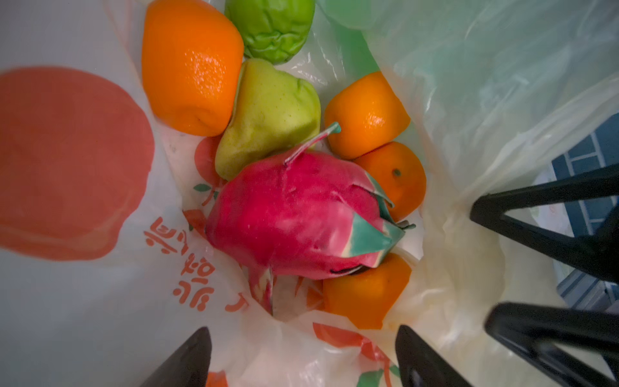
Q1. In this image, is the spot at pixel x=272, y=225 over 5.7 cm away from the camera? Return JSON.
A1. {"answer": true}

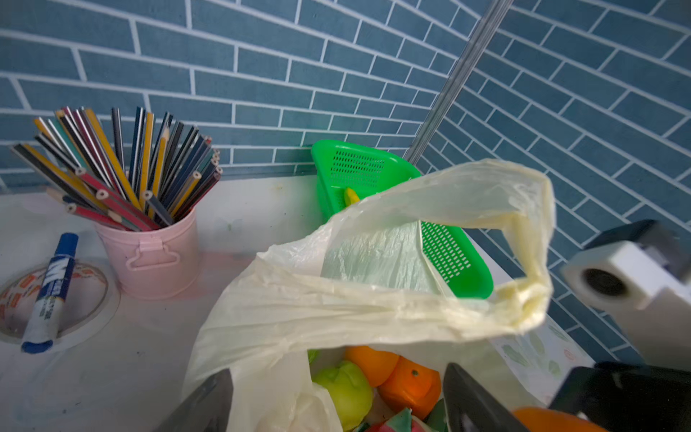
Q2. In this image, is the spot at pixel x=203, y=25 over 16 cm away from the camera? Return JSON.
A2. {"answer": true}

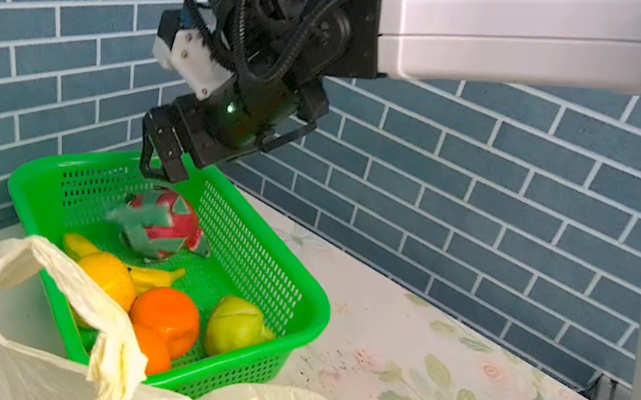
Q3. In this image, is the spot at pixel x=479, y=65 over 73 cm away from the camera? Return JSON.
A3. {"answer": false}

